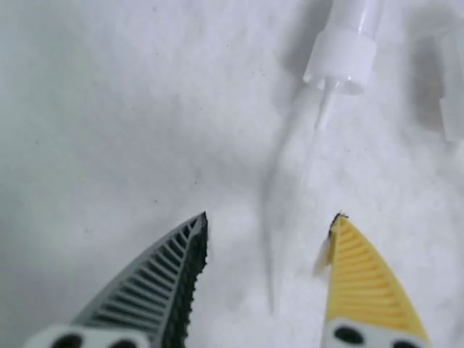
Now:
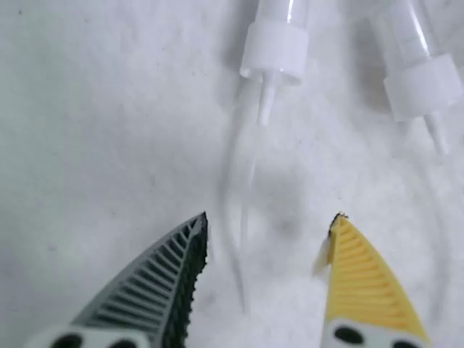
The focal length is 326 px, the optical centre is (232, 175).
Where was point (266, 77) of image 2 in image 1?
[329, 85]
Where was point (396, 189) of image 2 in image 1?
[436, 207]
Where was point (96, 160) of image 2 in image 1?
[146, 147]
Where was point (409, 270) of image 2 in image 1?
[438, 286]
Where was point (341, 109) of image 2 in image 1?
[393, 123]
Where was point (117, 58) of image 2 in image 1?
[179, 49]
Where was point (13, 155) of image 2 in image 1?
[64, 133]
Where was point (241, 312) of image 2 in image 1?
[268, 311]
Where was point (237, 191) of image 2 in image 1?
[280, 191]
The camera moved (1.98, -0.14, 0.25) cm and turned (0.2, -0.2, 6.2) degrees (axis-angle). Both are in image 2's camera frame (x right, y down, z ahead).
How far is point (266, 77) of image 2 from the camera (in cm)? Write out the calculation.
In image 1: (329, 85)
Lens distortion: small
Corrected for the turn = (329, 85) rotated by (-0.2, 0.2, -6.2) degrees = (320, 76)
Disparity in x = 320 - 266 = 54 px
Pixels from centre = 320 - 232 = 88 px
Depth = (focal length × move right - pixels from centre × move ahead) / disparity = (326 × 1.98 - 88 × 0.25) / 54 = (645.48 - 22) / 54 = 623.48 / 54 = 11.5 cm
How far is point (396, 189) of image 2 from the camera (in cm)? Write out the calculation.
In image 1: (436, 207)
Lens distortion: small
Corrected for the turn = (436, 207) rotated by (-0.2, 0.2, -6.2) degrees = (440, 186)
Disparity in x = 440 - 396 = 44 px
Pixels from centre = 440 - 232 = 208 px
Depth = (focal length × move right - pixels from centre × move ahead) / disparity = (326 × 1.98 - 208 × 0.25) / 44 = (645.48 - 52) / 44 = 593.48 / 44 = 13.5 cm
